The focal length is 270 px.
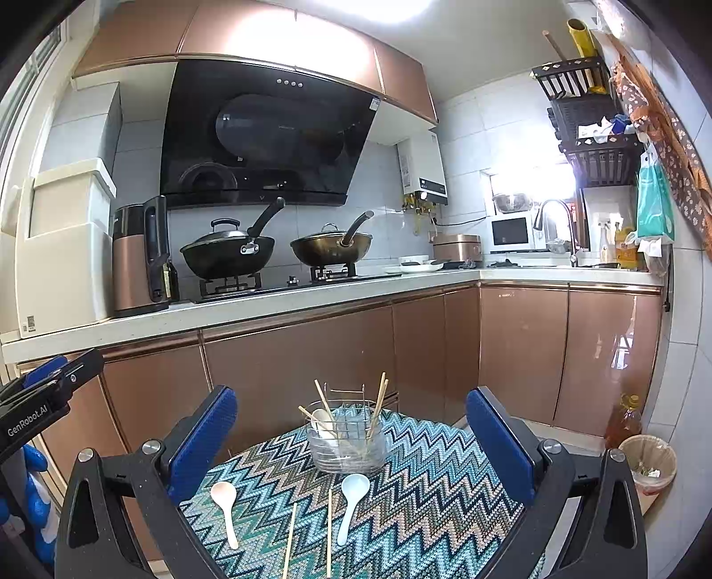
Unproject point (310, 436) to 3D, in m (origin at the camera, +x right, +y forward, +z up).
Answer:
(-0.076, 0.469, -0.234)

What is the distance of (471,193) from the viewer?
1.66 metres

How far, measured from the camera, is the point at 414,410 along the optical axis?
97.5 centimetres

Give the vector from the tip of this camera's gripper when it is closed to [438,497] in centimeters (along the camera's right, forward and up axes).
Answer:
(14.6, 24.0, -28.2)

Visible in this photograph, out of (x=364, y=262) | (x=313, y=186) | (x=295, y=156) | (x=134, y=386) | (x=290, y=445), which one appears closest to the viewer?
(x=134, y=386)

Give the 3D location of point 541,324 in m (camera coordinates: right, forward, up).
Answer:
(0.815, 0.969, -0.059)

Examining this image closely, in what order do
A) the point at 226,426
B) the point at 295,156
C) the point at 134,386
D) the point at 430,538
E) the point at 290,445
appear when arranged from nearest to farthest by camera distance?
the point at 226,426, the point at 430,538, the point at 134,386, the point at 290,445, the point at 295,156

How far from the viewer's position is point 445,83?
1368 millimetres

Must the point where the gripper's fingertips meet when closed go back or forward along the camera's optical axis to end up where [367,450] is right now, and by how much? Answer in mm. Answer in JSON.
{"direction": "forward", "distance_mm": 321}

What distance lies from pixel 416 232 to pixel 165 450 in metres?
1.85

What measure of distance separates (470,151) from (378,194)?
81.0cm

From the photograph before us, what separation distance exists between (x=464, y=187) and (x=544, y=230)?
2.193 feet

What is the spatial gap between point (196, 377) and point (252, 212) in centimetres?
83.2

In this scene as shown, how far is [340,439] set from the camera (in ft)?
1.49

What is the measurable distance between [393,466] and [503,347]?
3.035 feet

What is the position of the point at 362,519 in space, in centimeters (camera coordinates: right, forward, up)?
(1.6, 34.3, -33.4)

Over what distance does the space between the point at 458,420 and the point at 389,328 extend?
72.1 centimetres

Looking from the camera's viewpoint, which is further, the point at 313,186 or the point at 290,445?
the point at 313,186

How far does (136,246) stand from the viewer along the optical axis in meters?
0.46

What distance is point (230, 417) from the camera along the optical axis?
104 millimetres

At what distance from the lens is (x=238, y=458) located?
1.641 feet

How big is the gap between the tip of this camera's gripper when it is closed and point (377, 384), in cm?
74.5

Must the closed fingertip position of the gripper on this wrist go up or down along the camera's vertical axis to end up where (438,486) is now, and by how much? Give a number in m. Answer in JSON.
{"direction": "down", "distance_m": 0.277}

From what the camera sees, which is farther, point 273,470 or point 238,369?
point 238,369

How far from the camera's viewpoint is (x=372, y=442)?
453 millimetres

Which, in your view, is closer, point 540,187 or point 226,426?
point 226,426

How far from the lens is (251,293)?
2.307 feet
